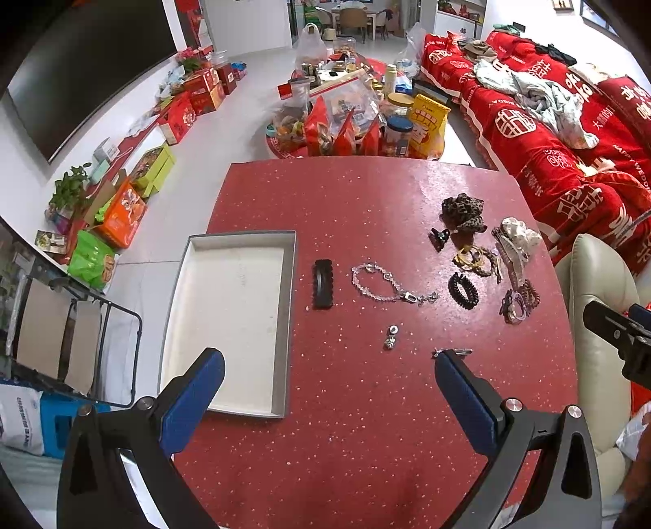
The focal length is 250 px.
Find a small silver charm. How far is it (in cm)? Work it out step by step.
Pixel: (392, 331)
Edges: (388, 349), (394, 324)
Span in the image = √((394 − 388)² + (349 − 324)²) = 26 px
Physical span ≈ 3.8 cm
Distance from the camera = focal length × physical span ÷ span in the image = 250 × 3.8 ÷ 26 = 36.5 cm
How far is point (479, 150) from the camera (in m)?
1.30
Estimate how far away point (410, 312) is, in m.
0.37
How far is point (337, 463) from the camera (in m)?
0.28
